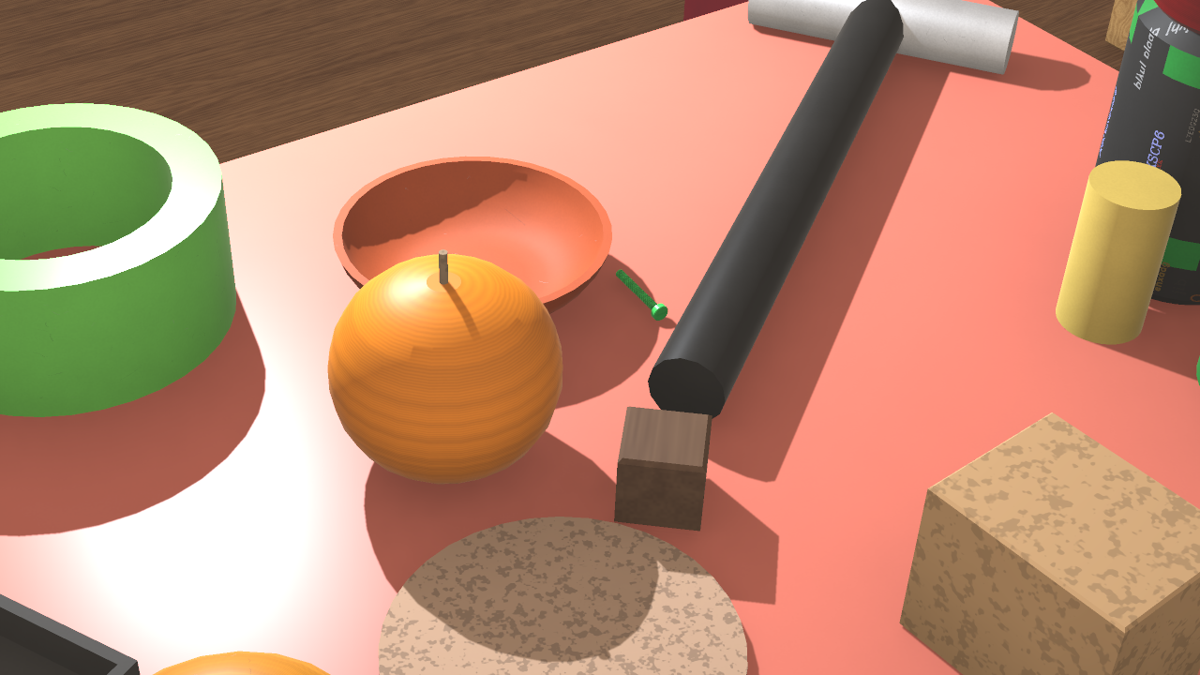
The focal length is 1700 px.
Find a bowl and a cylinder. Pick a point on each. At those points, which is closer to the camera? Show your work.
Bowl: pixel (478, 222), depth ≈ 60.0 cm
Cylinder: pixel (1117, 251), depth ≈ 54.4 cm
Depths: 54.4 < 60.0
Closer to the camera: cylinder
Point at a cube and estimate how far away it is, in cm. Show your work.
Position in the image: (662, 468)
Edges: (655, 525), (668, 410)
Span in pixels = √((668 − 655)² + (525 − 410)²) = 116 px
Physical span ≈ 3.3 cm
Depth = focal length × physical span ÷ span in pixels = 1700 × 3.3 ÷ 116 = 48.4 cm
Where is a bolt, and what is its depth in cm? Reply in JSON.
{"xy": [643, 296], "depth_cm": 57.2}
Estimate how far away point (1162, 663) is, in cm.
42.6
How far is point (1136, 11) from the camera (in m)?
0.55
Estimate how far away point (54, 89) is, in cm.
228.1
